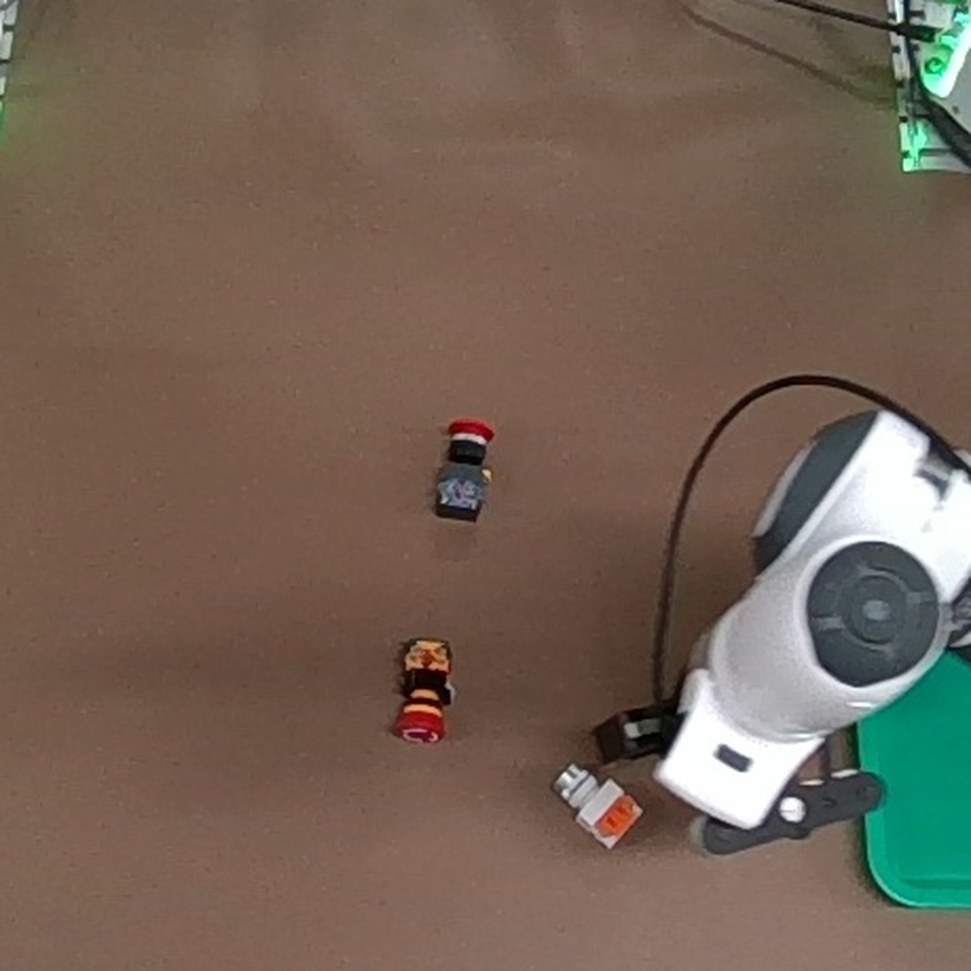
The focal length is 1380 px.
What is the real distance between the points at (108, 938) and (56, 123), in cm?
73.7
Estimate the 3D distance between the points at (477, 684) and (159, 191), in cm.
53.8
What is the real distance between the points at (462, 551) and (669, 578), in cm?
17.0
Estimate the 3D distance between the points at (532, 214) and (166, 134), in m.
0.34
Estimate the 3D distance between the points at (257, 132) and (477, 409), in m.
0.34
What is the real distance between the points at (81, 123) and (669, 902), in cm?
86.4
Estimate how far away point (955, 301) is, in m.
1.20
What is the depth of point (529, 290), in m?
1.21
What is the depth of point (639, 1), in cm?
128.8
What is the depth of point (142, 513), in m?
1.14
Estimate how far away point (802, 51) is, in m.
1.28
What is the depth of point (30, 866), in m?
1.04
